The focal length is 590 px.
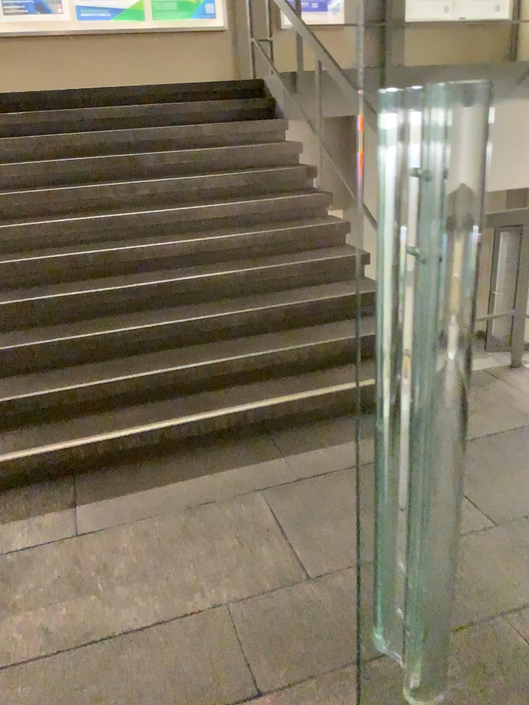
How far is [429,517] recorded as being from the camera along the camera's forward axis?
1.06m

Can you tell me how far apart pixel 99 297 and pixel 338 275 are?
148 cm

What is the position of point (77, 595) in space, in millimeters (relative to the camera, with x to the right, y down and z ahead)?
(-649, 872, 2039)

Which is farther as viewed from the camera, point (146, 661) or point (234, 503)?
point (234, 503)

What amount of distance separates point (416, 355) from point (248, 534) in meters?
1.52

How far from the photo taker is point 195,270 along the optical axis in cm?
364

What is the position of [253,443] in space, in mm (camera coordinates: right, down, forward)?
(-49, 485, 2877)

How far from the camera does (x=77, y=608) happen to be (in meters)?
1.98

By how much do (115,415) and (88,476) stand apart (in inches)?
13.3

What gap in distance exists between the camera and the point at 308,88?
440 centimetres

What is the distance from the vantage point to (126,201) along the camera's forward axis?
4.00 m

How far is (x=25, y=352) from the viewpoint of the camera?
3119 millimetres

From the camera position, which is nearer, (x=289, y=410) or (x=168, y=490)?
(x=168, y=490)

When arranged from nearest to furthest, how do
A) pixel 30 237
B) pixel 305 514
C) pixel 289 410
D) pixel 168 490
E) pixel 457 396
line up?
pixel 457 396 → pixel 305 514 → pixel 168 490 → pixel 289 410 → pixel 30 237

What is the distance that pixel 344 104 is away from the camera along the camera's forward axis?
426 centimetres

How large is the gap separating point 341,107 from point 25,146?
2.32 meters

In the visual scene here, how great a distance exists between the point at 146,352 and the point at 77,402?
0.46m

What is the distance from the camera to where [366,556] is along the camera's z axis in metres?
2.02

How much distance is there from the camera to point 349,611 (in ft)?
6.32

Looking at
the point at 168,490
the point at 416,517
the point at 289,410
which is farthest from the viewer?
the point at 289,410

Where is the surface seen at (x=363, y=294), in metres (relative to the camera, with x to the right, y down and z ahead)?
(0.61, -0.31, 3.59)

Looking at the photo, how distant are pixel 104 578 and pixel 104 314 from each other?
165 centimetres

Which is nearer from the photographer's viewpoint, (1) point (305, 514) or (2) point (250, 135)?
(1) point (305, 514)
